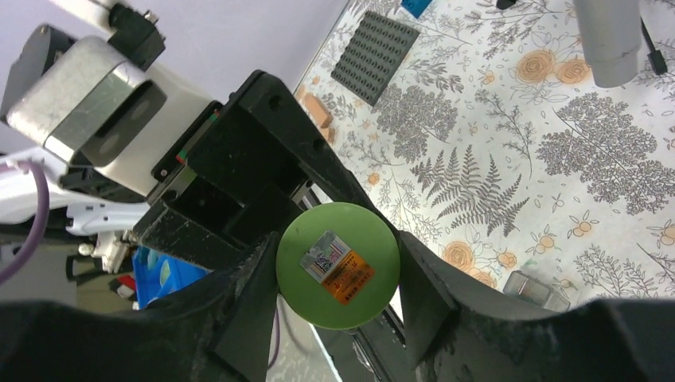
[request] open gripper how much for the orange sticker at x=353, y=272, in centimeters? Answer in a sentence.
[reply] A grasp on the orange sticker at x=353, y=272 requires a jaw opening of about 1.7 cm.
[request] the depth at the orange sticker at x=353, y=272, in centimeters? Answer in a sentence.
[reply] In this image, the depth of the orange sticker at x=353, y=272 is roughly 12.7 cm.
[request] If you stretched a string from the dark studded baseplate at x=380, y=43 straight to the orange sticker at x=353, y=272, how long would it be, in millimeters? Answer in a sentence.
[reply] The 3D distance between the dark studded baseplate at x=380, y=43 and the orange sticker at x=353, y=272 comes to 508 mm.
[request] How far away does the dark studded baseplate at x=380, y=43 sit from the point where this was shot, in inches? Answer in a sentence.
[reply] From the lens, the dark studded baseplate at x=380, y=43 is about 21.7 in away.
